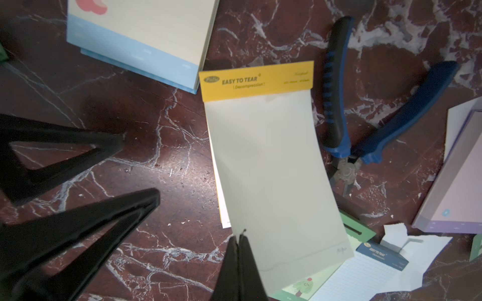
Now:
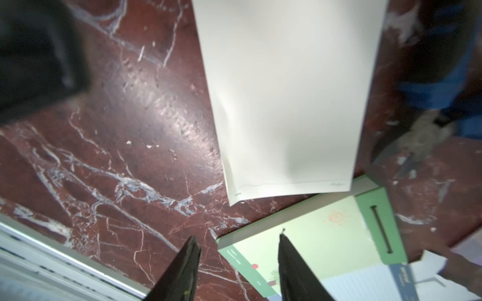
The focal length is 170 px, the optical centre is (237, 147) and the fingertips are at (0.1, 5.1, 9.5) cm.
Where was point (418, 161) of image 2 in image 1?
[351, 183]
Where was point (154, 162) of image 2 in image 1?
[188, 232]
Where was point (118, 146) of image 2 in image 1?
[162, 229]
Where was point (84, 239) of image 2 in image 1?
out of view
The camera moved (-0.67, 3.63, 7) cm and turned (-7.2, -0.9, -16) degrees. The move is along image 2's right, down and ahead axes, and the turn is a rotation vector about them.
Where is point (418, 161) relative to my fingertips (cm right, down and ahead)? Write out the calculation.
Match in image 1: (351, 183)
Lens distortion: small
Corrected for the turn = (351, 183) rotated by (7.2, 0.9, 16) degrees = (340, 191)
Disparity in x = 340 - 418 = -78 px
Pixels from centre = 340 - 237 = 103 px
Depth = (focal length × move right - pixels from centre × move ahead) / disparity = (170 × (-0.67) - 103 × 7) / (-78) = (-113.9 - 721) / (-78) = -834.9 / (-78) = 10.7 cm
Right of the camera = (x - centre x) × depth / focal length = (418 - 237) × 10.7 / 170 = 11.4 cm
Down from the camera = (y - centre y) × depth / focal length = (161 - 147) × 10.7 / 170 = 0.9 cm
Offset = (right, down, depth) - fingertips = (11.4, 0.9, 10.7) - (0.1, 5.1, 9.5) = (11.3, -4.2, 1.2) cm
Would closing now pinch that exact spot? no
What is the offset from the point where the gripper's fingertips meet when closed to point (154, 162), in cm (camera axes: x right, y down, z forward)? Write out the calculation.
Match in image 1: (188, 232)
Lens distortion: small, but non-square pixels can throw off triangulation
Depth by eye ≈ 13.6 cm
Right of the camera = (x - centre x) × depth / focal length = (154 - 237) × 13.6 / 170 = -6.6 cm
Down from the camera = (y - centre y) × depth / focal length = (162 - 147) × 13.6 / 170 = 1.2 cm
Offset = (right, down, depth) - fingertips = (-6.6, 1.2, 13.6) - (0.1, 5.1, 9.5) = (-6.7, -3.9, 4.1) cm
Would closing now pinch that exact spot? no
